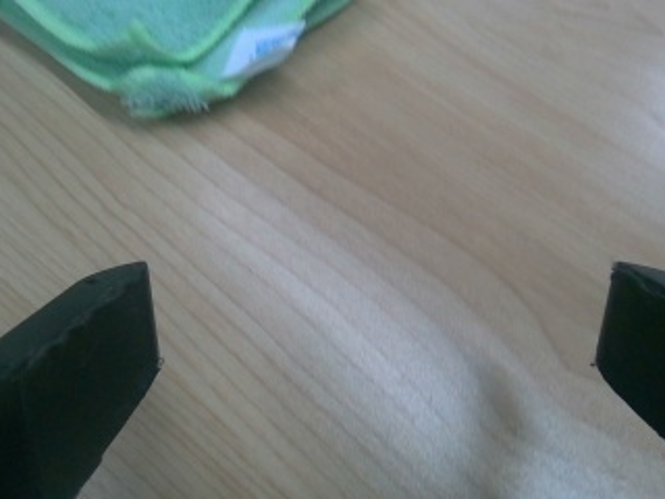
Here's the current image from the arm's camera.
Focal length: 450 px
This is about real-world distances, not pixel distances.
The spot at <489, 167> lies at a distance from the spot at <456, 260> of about 1.6 inches.
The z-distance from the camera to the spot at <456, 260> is 5.6 inches.
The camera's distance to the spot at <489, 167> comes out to 6.2 inches.
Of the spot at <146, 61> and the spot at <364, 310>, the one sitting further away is the spot at <146, 61>.
